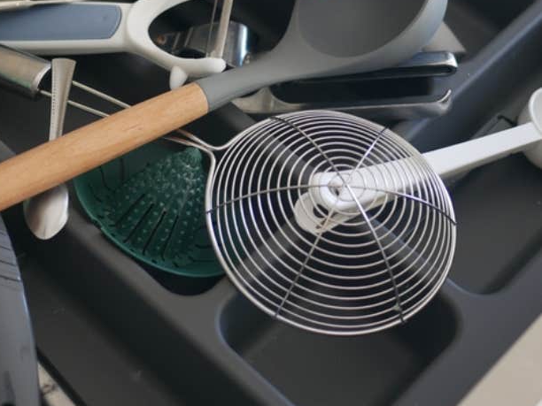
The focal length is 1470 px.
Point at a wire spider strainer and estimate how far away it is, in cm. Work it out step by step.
Position in the image: (340, 253)
Opposite edges: (207, 154), (437, 288)
Apparent size = √((437 - 207)² + (288 - 154)²) = 266 px
True size ≈ 12.5 cm
Depth = focal length · true size / apparent size = 1470 · 12.5 / 266 = 69.1 cm
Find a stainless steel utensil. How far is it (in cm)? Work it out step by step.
Position in the image: (56, 197)
Opposite edges: (45, 240), (65, 57)
Apparent size = √((65 - 45)² + (240 - 57)²) = 184 px
True size ≈ 8.4 cm
Depth = focal length · true size / apparent size = 1470 · 8.4 / 184 = 67.1 cm
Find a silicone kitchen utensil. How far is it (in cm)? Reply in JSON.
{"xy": [311, 48], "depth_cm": 72.1}
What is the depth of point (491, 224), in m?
0.733
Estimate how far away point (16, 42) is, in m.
0.720
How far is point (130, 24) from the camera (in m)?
0.717
